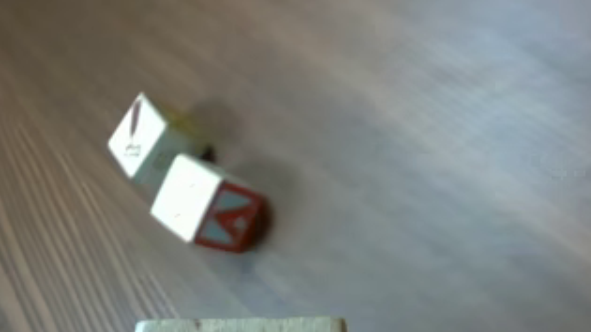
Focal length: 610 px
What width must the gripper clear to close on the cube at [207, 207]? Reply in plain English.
From the image, the width of the cube at [207, 207] is estimated at 3.0 centimetres.
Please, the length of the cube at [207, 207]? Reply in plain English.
Lengthwise, the cube at [207, 207] comes in at around 4.4 centimetres.
